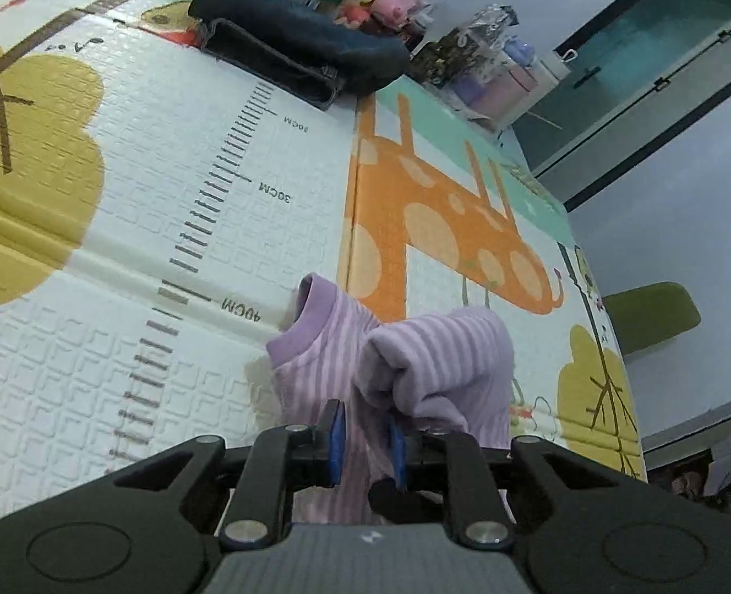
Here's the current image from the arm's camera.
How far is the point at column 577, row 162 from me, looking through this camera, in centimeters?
183.2 cm.
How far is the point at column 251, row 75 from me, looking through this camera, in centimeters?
38.2 cm.
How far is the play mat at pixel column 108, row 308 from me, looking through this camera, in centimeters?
19.6 cm.
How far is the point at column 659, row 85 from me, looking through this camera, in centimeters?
149.4 cm.
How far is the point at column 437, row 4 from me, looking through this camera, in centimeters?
67.8 cm.
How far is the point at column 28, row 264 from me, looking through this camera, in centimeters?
17.3 cm.
